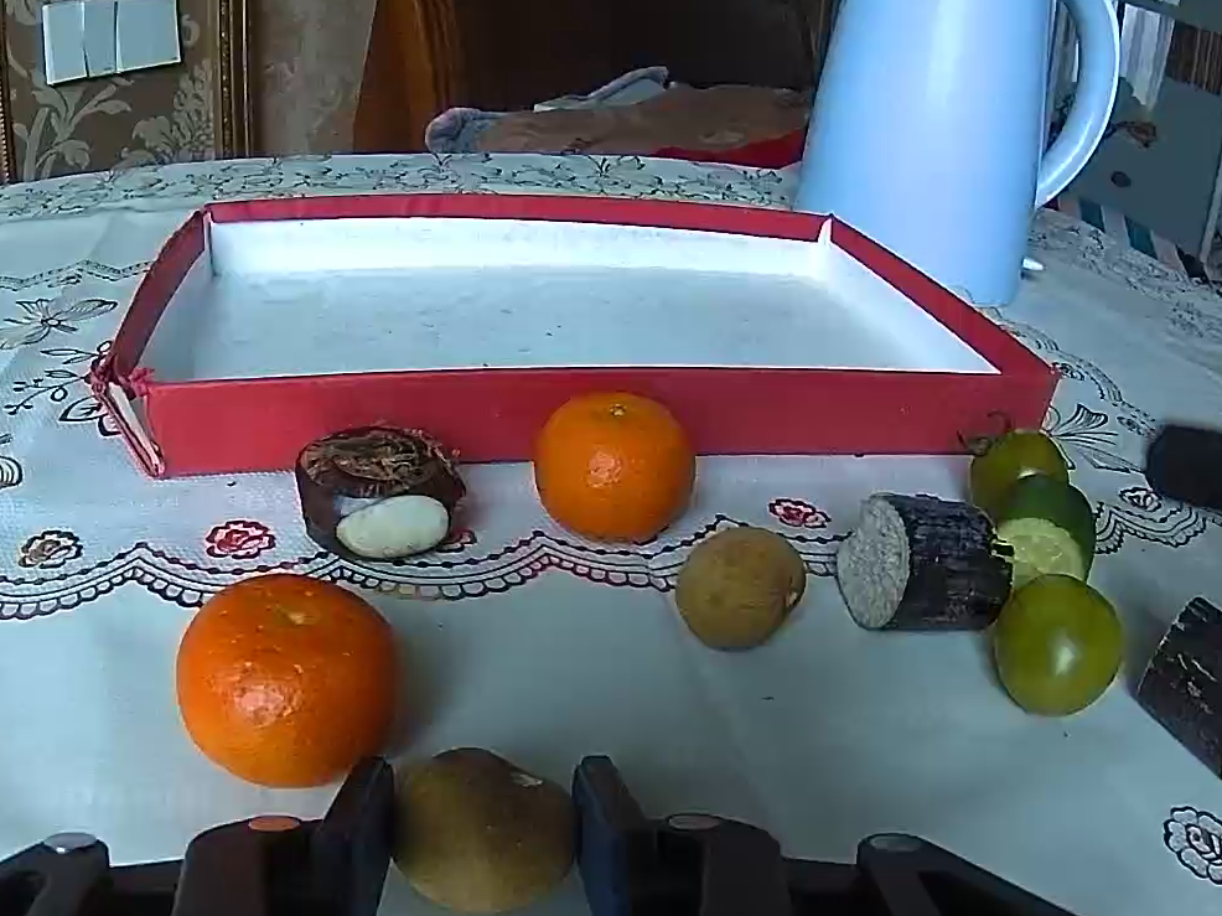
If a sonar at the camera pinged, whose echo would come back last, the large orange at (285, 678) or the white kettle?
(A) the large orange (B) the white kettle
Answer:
B
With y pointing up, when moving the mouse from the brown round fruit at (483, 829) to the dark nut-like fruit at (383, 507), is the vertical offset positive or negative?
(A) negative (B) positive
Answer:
B
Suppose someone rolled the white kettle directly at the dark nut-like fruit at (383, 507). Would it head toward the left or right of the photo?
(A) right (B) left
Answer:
B
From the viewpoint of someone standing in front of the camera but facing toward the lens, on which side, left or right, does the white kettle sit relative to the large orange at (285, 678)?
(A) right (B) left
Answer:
B
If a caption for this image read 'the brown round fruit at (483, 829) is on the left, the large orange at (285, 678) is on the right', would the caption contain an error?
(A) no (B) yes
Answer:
B
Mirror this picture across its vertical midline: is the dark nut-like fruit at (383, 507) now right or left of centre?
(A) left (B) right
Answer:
B
